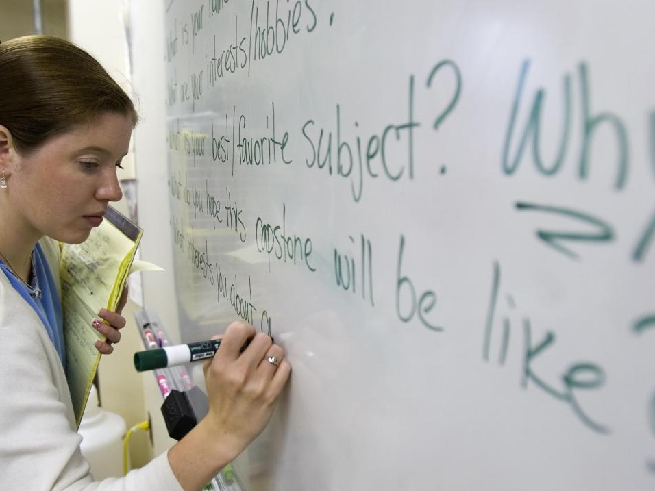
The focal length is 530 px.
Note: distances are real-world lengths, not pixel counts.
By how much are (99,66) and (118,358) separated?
1611 mm

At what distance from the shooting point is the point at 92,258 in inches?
33.9

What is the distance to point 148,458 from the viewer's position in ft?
7.33

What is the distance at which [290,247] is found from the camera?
531 mm

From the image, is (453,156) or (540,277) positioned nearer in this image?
(540,277)

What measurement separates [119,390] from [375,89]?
82.6 inches

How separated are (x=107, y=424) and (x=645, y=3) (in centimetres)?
200

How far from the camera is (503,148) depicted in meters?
0.27

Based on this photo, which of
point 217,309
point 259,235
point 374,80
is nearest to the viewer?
point 374,80

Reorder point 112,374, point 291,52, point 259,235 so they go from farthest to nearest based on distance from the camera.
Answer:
point 112,374, point 259,235, point 291,52

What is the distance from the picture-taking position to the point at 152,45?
1.28m

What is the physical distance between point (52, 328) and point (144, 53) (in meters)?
0.89

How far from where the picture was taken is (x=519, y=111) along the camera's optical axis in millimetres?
260

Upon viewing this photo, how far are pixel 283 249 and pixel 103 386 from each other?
6.16ft

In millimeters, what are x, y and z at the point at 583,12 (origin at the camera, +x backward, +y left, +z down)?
(-226, -109, -99)

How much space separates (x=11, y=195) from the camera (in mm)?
671

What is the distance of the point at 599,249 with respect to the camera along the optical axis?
227 mm

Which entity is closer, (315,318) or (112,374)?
(315,318)

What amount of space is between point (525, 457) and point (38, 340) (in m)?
0.50

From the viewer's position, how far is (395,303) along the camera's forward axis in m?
0.37

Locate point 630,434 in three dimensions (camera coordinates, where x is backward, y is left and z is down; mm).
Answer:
(-222, -126, 79)

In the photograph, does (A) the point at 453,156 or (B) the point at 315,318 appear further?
(B) the point at 315,318

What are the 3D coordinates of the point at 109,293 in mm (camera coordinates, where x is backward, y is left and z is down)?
(-736, 302, 66)
